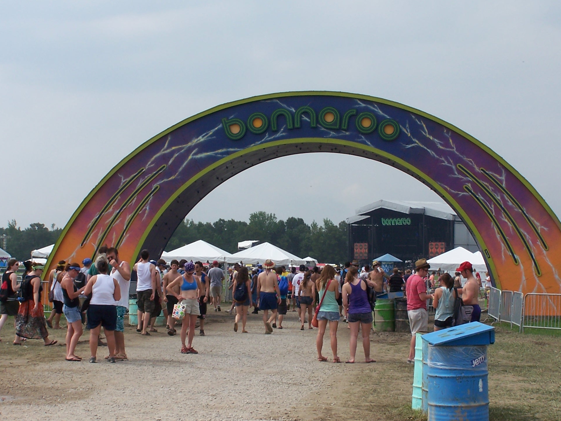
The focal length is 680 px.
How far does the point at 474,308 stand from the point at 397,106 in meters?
11.2

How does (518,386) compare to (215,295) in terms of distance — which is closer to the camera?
(518,386)

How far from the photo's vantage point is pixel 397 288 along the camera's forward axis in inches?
773

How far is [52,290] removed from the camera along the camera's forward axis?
51.7 ft

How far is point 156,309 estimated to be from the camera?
597 inches

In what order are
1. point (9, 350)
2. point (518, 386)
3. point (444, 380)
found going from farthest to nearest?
point (9, 350) → point (518, 386) → point (444, 380)

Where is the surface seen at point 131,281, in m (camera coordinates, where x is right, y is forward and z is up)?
(-4.64, 21.28, -2.20)

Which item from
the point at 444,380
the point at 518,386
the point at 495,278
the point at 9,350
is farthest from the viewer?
the point at 495,278

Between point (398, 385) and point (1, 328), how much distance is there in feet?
27.8

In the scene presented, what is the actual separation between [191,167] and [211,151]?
78 centimetres

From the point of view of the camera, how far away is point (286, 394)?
325 inches

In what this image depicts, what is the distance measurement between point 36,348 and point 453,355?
8.78 metres

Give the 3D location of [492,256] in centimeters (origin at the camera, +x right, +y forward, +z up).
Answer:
(604, 1921, -132)

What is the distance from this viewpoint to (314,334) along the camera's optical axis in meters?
15.5

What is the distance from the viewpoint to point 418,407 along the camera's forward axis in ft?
23.8

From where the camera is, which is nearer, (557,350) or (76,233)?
(557,350)

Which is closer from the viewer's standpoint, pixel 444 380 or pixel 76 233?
pixel 444 380

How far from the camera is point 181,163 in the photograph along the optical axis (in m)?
20.7

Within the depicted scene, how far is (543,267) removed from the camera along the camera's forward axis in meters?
18.8

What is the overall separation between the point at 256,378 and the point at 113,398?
2.17 metres

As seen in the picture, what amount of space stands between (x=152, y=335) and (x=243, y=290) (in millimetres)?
2213

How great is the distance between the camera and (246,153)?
2045 cm

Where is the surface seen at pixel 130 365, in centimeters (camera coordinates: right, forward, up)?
(-227, 1036, -235)
